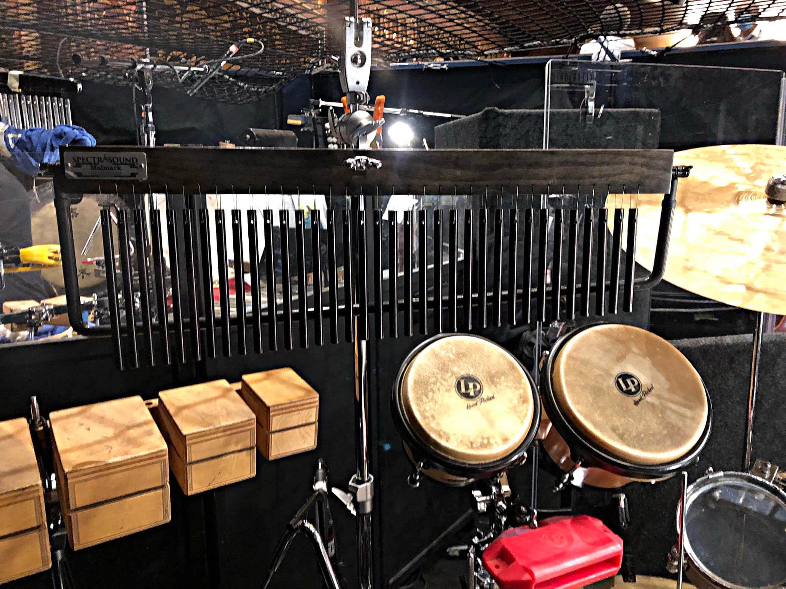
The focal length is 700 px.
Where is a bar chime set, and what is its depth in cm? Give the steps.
Position in the image: (362, 266)
Endpoints: (65, 271), (664, 247)
Span in the image = sqrt((664 - 65)**2 + (271 - 247)**2) = 599 px
Physical span ~ 76.1 cm
Distance = focal length * physical span / span in the image = 700 * 76.1 / 599 = 88.9 cm
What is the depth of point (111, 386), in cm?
101.5
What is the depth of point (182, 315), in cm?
83.5
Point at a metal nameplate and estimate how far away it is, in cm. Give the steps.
Position in the image: (106, 165)
Endpoints: (64, 164), (146, 166)
Span in the image = sqrt((146 - 64)**2 + (166 - 164)**2) = 82 px
Physical span ~ 8.7 cm
Distance = focal length * physical span / span in the image = 700 * 8.7 / 82 = 74.3 cm
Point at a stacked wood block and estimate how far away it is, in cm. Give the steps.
Position in the image: (109, 470)
Endpoints: (104, 403), (116, 536)
Span in the image = sqrt((116 - 104)**2 + (536 - 403)**2) = 134 px
Physical span ~ 16.6 cm
Distance = focal length * physical span / span in the image = 700 * 16.6 / 134 = 86.7 cm
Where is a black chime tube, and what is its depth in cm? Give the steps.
Position in the image: (113, 288)
Endpoints: (102, 208), (124, 367)
Span in the image = sqrt((124 - 102)**2 + (367 - 208)**2) = 161 px
Physical span ~ 17.9 cm
Distance = focal length * physical span / span in the image = 700 * 17.9 / 161 = 77.8 cm
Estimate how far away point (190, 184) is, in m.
0.769
